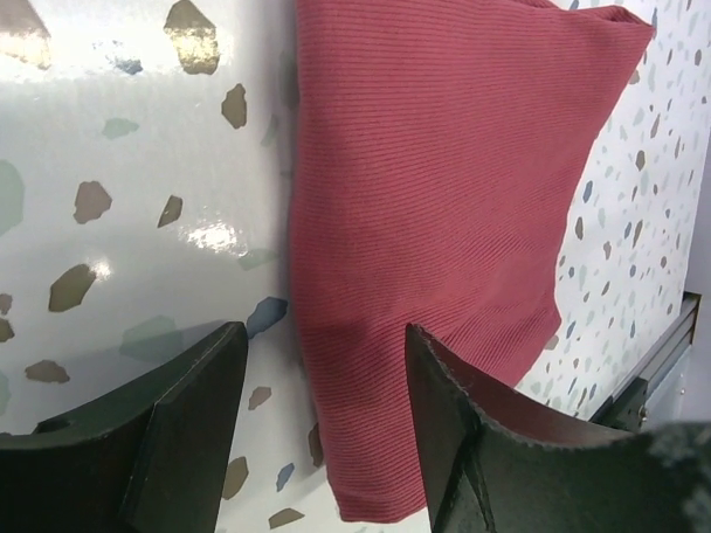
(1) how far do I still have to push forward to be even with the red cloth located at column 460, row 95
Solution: Approximately 0.068 m.
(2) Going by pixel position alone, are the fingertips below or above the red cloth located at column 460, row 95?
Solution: Below.
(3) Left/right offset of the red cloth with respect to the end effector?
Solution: Right by 0.048 m.
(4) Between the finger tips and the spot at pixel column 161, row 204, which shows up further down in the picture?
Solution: The finger tips.
